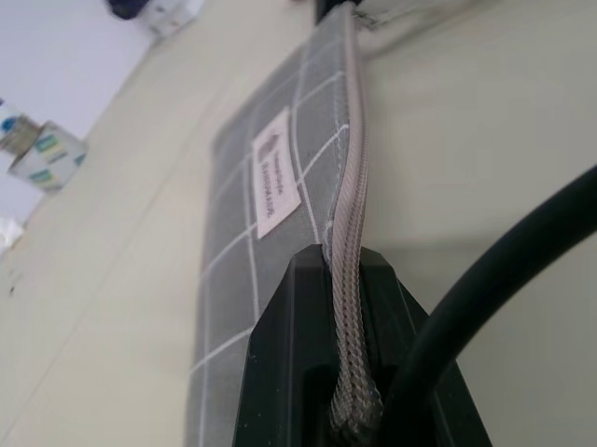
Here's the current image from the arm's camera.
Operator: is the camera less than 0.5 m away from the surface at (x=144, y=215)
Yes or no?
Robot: yes
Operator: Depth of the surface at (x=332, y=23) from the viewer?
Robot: 0.181 m
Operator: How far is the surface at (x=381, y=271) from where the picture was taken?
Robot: 0.073 m
